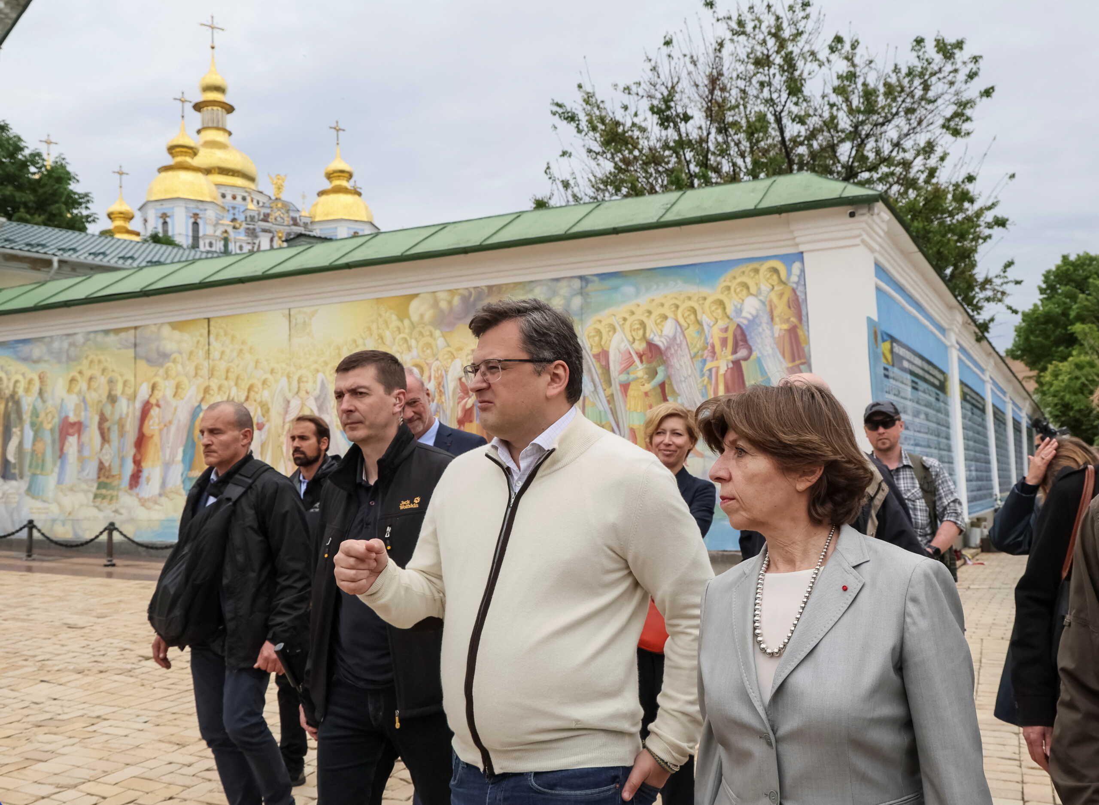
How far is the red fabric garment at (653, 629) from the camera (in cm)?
369.7
